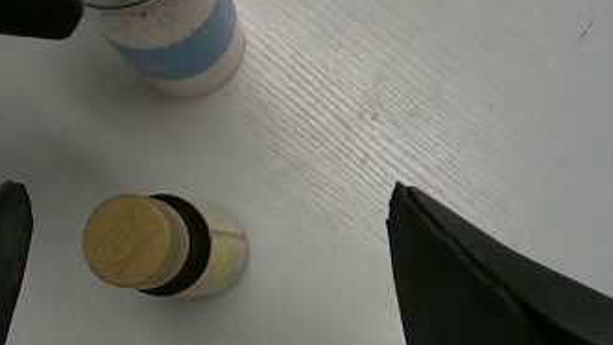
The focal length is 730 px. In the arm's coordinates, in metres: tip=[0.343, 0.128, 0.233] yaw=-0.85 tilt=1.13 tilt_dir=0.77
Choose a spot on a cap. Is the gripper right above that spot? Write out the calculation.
Cap: at (133, 238)
Where the gripper would land: (268, 257)
Offset right in the picture ≈ -0.032 m
Offset up in the picture ≈ -0.003 m
Picture right, in the arm's axes = (cos(yaw), sin(yaw)) = (cos(-0.85), sin(-0.85)) = (0.660, -0.751)
Picture up, in the arm's axes = (-sin(yaw), cos(yaw)) = (0.751, 0.660)
Move = offset right × picture right + offset up × picture up = -0.032 × (0.660, -0.751) + (-0.003) × (0.751, 0.660) = (-0.023, 0.022) m
New position = tip + move = (0.343, 0.128) + (-0.023, 0.022) = (0.320, 0.150) m
Length of the move = √((-0.023)² + 0.022²) = 0.032 m
Lined up (within 0.02 m)? 0.032 ≥ 0.02, so no
